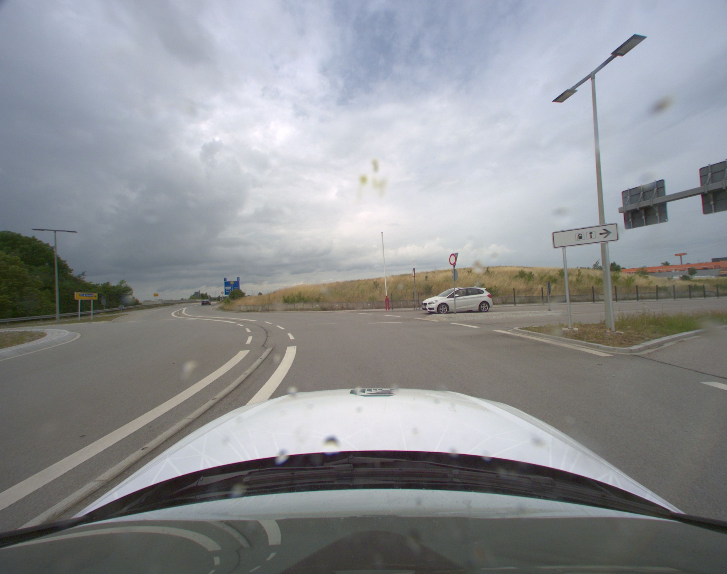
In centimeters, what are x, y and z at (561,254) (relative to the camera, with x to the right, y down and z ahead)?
(593, -93, 836)

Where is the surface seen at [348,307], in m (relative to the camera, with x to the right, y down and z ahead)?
(-1.89, 2.02, 25.19)

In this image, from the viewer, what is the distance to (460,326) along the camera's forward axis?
34.7 ft

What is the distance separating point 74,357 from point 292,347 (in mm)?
5899

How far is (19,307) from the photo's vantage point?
31.1 m

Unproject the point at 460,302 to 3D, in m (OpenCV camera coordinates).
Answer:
(5.40, 0.99, 16.05)

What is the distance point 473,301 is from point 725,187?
16.3m

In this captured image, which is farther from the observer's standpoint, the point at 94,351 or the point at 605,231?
the point at 94,351

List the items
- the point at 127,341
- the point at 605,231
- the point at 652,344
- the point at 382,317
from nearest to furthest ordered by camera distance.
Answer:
1. the point at 652,344
2. the point at 605,231
3. the point at 127,341
4. the point at 382,317

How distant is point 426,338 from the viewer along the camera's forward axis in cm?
823

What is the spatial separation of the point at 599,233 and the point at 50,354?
1623 centimetres

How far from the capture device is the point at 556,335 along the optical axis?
25.1 ft

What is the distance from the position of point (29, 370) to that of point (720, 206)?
105 feet

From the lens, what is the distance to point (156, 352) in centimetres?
774

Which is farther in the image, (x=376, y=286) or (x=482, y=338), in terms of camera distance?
(x=376, y=286)

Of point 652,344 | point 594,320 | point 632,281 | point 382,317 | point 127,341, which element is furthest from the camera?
point 632,281

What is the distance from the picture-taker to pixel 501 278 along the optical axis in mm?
34374

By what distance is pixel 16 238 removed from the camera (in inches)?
1662

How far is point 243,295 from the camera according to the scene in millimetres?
63126

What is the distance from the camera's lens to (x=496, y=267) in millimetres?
48099

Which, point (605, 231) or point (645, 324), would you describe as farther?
point (645, 324)

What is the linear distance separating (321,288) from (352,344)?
87.8 ft

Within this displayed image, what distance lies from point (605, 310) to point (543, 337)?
40.9 feet
